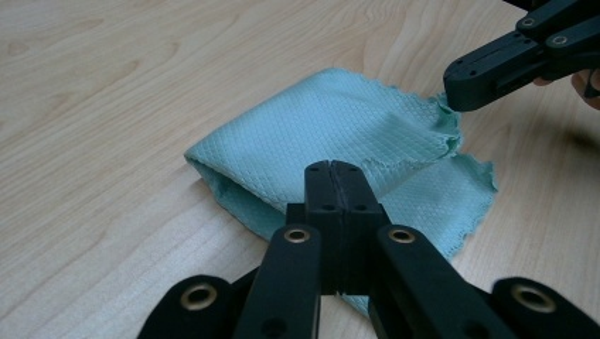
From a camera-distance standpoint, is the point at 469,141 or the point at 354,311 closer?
the point at 354,311

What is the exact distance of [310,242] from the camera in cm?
7.0

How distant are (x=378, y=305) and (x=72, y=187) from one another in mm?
154

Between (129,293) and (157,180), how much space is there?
5.7 centimetres

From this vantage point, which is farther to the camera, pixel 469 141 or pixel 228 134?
pixel 469 141

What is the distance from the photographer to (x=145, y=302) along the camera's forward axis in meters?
0.126

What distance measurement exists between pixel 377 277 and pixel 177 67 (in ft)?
0.655

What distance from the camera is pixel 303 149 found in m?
0.146

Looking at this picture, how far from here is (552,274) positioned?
0.161 meters

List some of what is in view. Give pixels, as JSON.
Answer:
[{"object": "cloth", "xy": [333, 119]}]

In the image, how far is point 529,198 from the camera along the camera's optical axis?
0.623ft

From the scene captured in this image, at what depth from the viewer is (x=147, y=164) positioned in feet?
0.540

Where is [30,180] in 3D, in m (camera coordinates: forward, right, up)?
(0.150, -0.133, -0.005)

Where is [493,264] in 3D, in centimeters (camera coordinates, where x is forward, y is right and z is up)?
(15.9, 10.1, -5.0)

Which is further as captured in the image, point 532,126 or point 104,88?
point 532,126

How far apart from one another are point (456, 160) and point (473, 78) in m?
0.068

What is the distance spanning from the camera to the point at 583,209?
191mm

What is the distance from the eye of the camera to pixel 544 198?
0.192 meters
